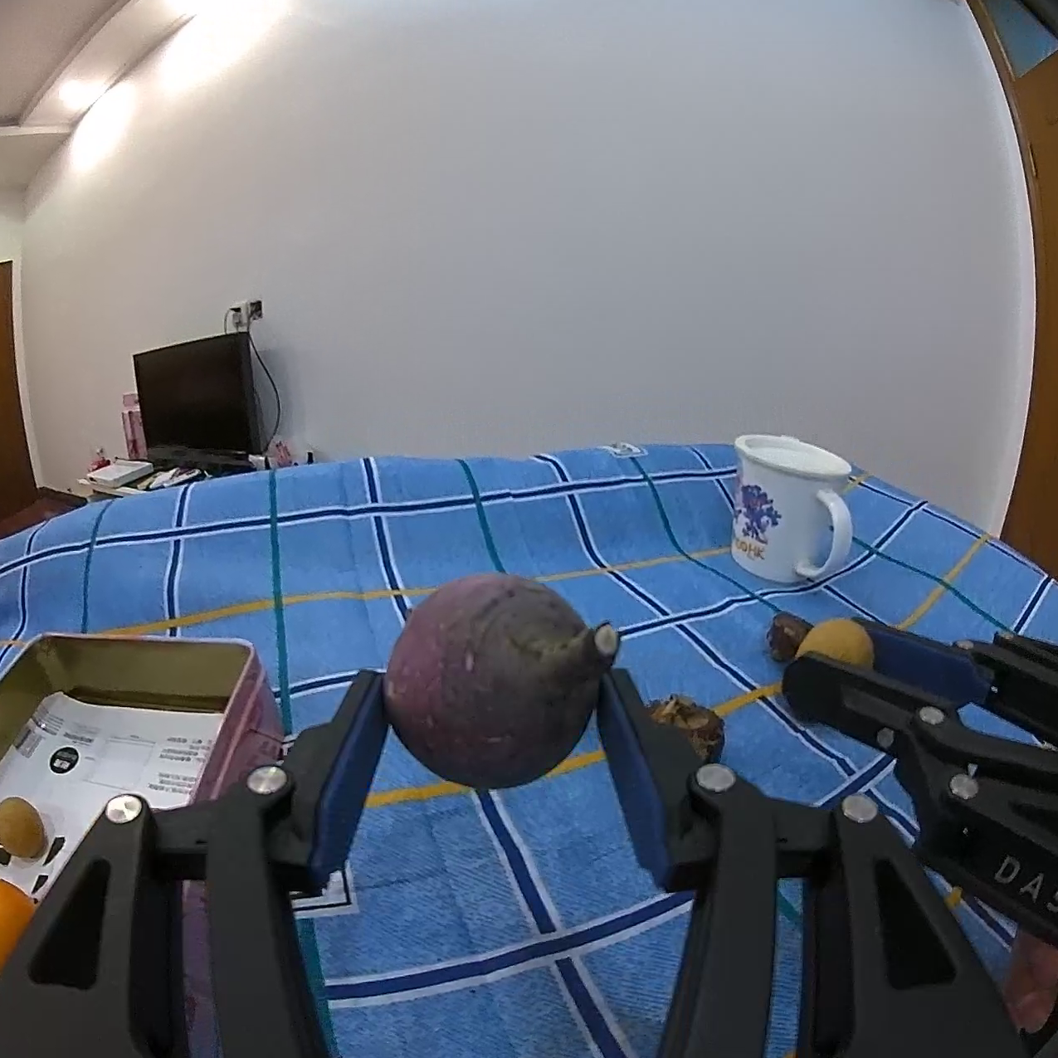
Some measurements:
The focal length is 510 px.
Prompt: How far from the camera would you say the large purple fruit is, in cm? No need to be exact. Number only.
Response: 10

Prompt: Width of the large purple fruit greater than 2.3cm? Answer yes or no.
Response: yes

